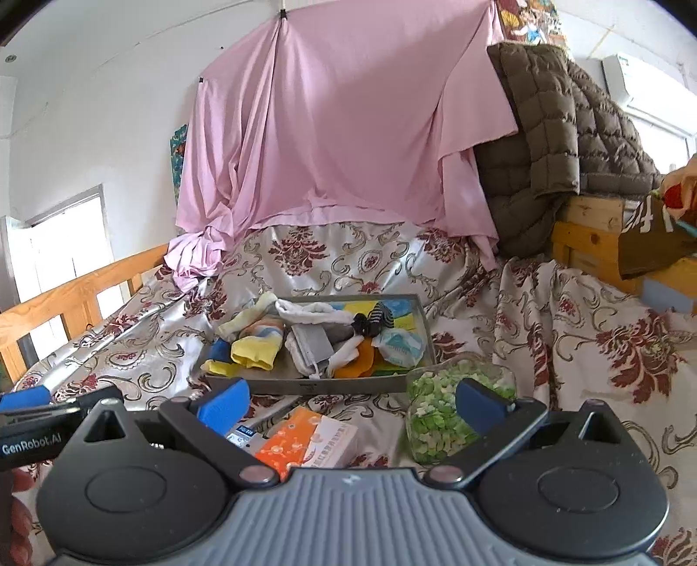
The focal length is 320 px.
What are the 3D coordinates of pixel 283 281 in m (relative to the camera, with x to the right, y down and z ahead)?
(-0.159, -0.050, 0.736)

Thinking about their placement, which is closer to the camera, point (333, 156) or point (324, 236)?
point (324, 236)

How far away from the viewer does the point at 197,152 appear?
1088 millimetres

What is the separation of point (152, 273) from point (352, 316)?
64.9 cm

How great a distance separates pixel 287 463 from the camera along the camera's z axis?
11.47 inches

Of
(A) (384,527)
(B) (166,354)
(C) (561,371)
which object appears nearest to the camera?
(A) (384,527)

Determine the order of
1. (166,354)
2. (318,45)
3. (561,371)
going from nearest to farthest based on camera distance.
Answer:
1. (561,371)
2. (166,354)
3. (318,45)

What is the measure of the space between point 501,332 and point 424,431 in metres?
0.271

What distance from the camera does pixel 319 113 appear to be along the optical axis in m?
1.031

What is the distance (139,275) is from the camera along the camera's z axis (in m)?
0.766

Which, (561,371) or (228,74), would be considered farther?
(228,74)

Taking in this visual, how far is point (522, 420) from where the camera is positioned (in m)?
0.073

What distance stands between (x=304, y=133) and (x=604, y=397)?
3.754ft

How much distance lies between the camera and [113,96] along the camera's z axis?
1.062 metres

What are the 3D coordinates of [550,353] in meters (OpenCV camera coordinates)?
(0.294, 0.075, 0.414)

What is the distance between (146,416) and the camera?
0.243ft

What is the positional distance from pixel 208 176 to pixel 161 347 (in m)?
0.903

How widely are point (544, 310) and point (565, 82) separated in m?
0.610

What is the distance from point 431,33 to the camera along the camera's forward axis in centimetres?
92.5

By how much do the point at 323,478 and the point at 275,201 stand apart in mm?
1155

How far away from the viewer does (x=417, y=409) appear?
0.343 meters

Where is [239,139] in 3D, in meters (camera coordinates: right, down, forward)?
(-0.439, -0.630, 1.085)

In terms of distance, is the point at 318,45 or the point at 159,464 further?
the point at 318,45
